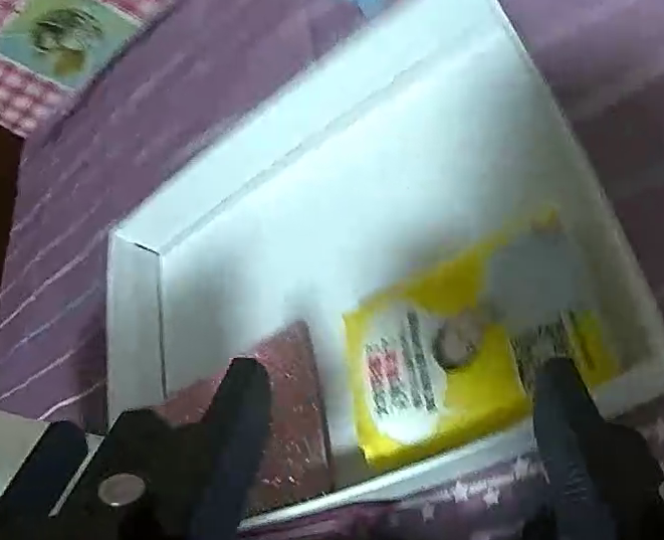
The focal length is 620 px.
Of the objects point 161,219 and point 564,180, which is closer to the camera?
point 564,180

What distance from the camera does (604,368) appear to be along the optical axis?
172 mm

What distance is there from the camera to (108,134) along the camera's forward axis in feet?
1.779

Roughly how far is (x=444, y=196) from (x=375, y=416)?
100 mm

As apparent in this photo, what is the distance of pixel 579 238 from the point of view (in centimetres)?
20.3

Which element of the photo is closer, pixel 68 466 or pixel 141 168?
pixel 68 466

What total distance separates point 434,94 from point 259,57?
6.60 inches

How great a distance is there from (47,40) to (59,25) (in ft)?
0.079

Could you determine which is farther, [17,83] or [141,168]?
[17,83]

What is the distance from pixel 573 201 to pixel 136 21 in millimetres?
478

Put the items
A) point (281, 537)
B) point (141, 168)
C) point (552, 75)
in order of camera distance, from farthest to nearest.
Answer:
1. point (141, 168)
2. point (552, 75)
3. point (281, 537)

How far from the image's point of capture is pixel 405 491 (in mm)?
217

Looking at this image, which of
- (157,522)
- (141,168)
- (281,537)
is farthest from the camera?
(141,168)

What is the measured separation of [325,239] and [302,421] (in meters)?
0.090

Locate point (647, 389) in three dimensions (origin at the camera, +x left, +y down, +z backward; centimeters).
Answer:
(-9.4, 3.8, -16.8)

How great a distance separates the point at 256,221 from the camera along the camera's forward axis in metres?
0.344

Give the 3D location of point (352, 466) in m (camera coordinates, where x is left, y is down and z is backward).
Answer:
(-0.007, 0.082, -0.250)

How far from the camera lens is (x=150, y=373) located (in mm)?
350

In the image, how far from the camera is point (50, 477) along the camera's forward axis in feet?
0.689

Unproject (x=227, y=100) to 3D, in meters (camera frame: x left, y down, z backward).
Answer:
(0.075, -0.117, -0.417)

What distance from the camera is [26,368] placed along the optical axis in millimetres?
517

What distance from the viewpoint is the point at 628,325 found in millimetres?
173
